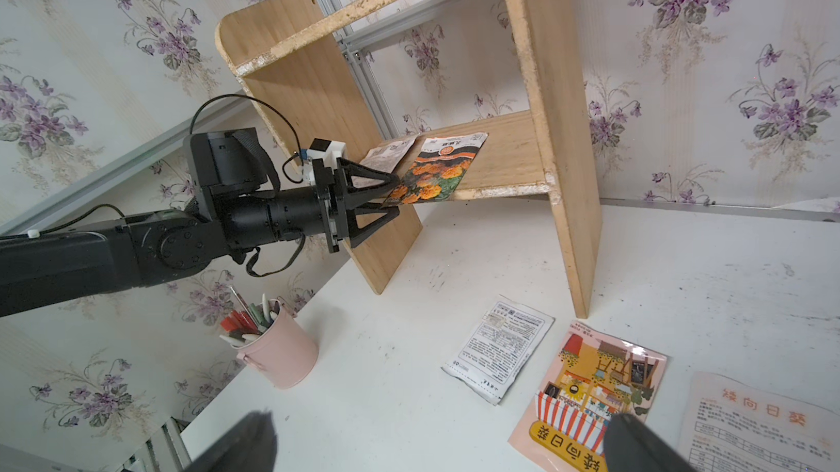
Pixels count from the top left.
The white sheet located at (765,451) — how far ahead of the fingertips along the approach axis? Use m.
0.139 meters.

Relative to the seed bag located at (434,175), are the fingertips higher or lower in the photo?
In the photo, the fingertips appear lower than the seed bag located at (434,175).

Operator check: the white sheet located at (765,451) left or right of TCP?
Easy: right.

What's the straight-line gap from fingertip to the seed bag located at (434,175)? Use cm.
40.8 centimeters from the fingertips.

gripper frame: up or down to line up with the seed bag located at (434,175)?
In the gripper's own frame, the vertical direction toward the seed bag located at (434,175) is down.

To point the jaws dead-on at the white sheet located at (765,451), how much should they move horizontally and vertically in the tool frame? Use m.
It's 0.300 meters to the right and 0.217 meters down in the gripper's frame.

